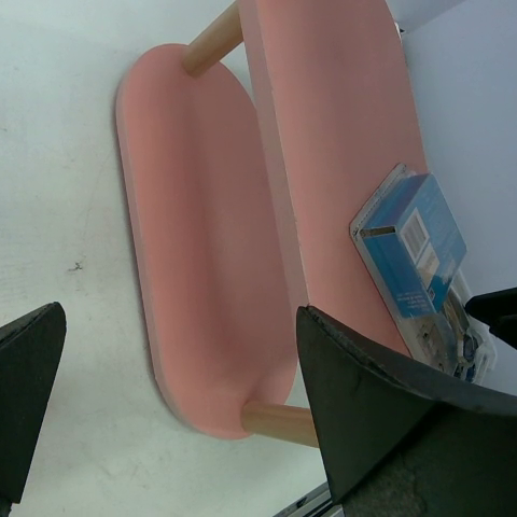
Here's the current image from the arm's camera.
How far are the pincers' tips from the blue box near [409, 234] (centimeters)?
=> 19.7 cm
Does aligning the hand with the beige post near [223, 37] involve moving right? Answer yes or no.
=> yes
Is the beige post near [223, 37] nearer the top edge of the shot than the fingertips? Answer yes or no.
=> yes
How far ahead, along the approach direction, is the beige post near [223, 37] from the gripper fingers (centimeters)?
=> 31.9 cm
